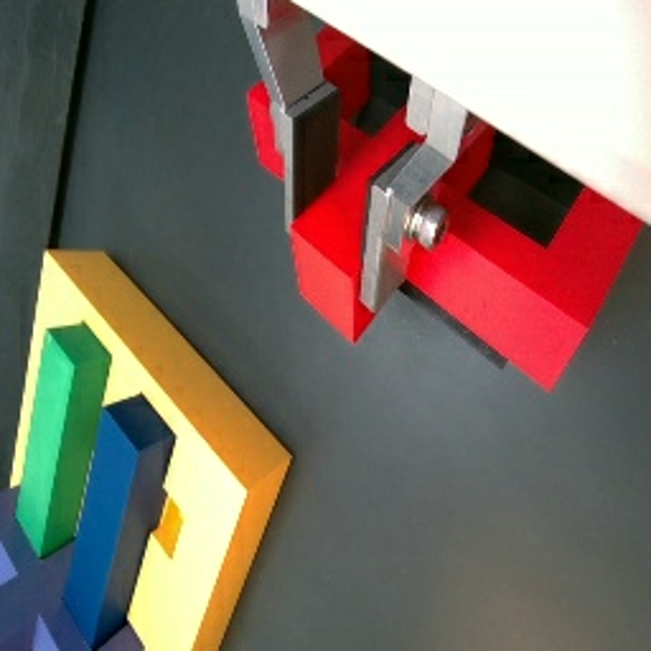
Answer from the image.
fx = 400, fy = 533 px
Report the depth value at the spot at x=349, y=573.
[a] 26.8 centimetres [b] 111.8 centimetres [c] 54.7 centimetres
[a]
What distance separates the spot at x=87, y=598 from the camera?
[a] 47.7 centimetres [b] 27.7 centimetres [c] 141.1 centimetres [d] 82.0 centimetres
[b]
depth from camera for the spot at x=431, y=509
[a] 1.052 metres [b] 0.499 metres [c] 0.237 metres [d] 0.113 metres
[c]
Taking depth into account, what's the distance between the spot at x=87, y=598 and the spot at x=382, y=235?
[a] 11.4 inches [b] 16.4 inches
[a]
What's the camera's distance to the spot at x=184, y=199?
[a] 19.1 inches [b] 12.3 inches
[b]
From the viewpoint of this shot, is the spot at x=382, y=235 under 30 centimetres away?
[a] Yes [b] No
[a]
